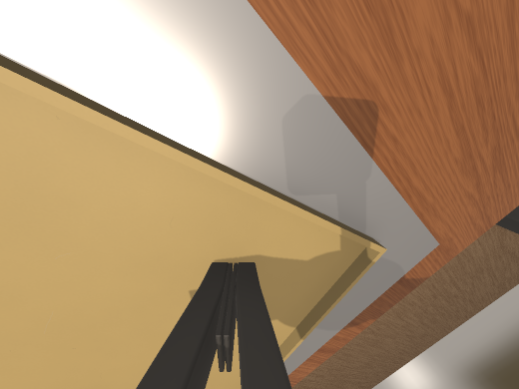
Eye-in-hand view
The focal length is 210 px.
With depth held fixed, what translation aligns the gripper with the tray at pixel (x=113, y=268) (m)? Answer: left by 0.051, then up by 0.013
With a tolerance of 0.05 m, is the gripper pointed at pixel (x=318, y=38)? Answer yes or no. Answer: No
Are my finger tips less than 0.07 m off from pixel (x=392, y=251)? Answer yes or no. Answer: No
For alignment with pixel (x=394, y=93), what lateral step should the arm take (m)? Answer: right by 0.070
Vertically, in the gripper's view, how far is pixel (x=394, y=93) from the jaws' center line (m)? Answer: up by 0.082
